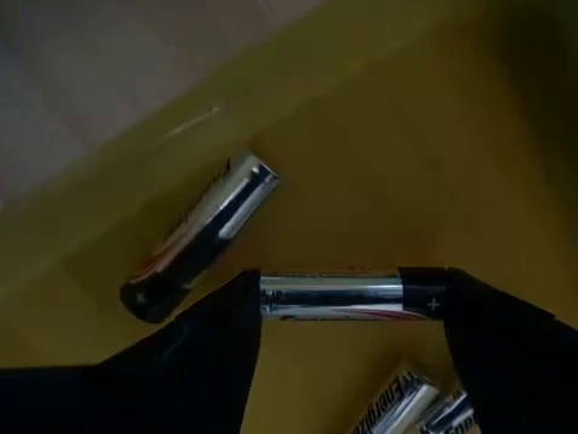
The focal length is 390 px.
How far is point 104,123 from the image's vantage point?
0.331 feet

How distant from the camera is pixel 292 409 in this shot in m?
0.120

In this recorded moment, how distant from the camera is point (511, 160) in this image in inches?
4.15

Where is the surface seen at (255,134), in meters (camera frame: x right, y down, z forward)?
(-0.008, -0.022, 0.103)

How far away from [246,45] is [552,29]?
0.078 metres

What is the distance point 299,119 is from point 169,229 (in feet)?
0.145

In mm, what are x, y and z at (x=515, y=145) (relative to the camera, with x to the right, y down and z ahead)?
(63, -20, 104)

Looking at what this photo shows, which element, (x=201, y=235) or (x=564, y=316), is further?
(x=564, y=316)

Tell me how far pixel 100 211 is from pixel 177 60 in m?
0.044

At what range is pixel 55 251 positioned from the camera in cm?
10.8

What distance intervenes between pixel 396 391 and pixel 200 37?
11.1 centimetres

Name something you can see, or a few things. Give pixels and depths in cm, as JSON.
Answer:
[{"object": "silvery battery", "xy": [346, 293], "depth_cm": 9.0}]

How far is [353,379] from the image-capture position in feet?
0.386

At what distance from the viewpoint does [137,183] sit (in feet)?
0.343

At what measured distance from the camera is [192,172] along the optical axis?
4.11 inches

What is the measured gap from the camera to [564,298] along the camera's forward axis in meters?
0.116
